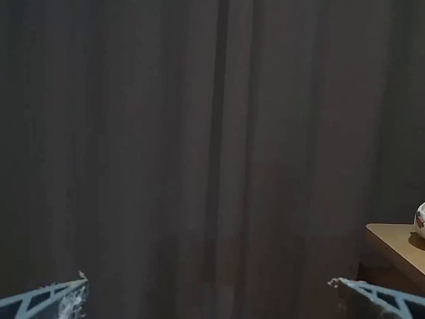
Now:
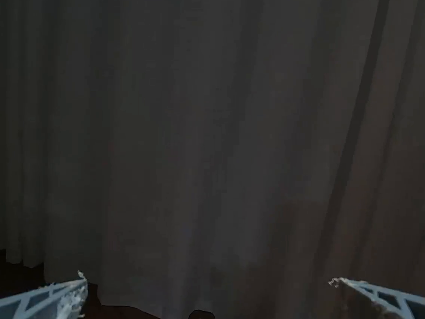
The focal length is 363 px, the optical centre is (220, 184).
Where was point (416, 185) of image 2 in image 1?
[283, 198]
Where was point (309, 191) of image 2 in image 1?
[184, 221]
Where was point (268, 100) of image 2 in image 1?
[127, 138]
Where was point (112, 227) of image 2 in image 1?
out of view
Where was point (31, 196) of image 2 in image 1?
out of view
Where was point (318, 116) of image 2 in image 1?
[178, 148]
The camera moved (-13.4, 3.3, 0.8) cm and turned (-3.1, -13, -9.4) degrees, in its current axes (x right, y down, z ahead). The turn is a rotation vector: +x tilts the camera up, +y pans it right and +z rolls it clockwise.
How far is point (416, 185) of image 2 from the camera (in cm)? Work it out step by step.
In image 1: (283, 198)
Lens distortion: too large to triangulate
Depth by eye ~ 97.9 cm
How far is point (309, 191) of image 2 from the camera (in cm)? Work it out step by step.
In image 1: (184, 221)
Lens distortion: small
Corrected for the turn = (184, 221) rotated by (3.1, 13, 9.4) degrees = (262, 202)
Shift in x = 262 - 309 = -47 px
Pixels from centre = 262 - 220 = 42 px
Depth = (focal length * move right - pixels from centre * move ahead) / shift = (363 * (-13.4) - 42 * 0.8) / (-47) = (-4864.2 - 33.6) / (-47) = -4897.8 / (-47) = 104.2 cm
